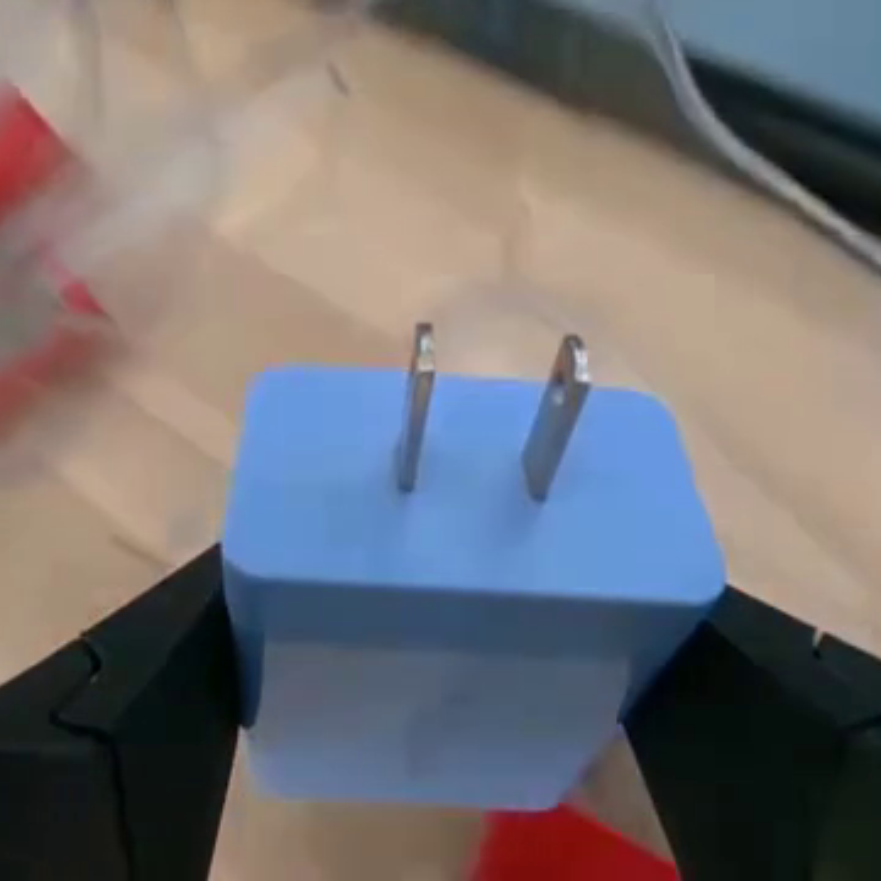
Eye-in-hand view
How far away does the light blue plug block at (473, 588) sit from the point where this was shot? 3 in.
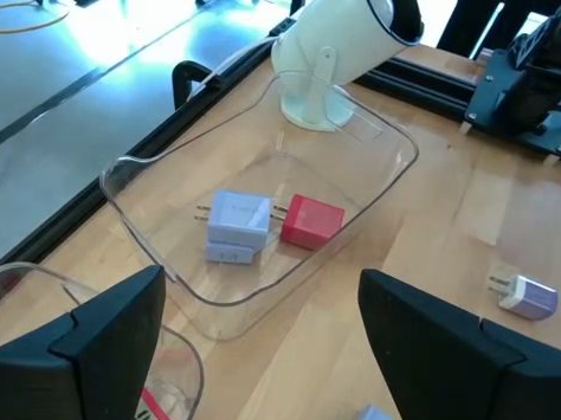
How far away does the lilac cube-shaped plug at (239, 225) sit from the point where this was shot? 14 in.
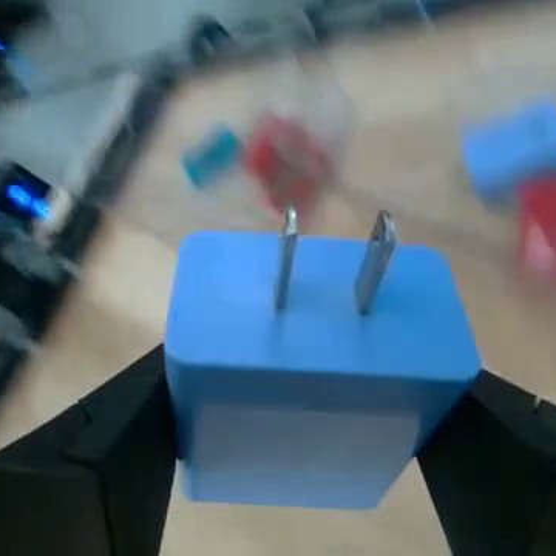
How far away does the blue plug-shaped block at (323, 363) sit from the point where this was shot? 3 in.
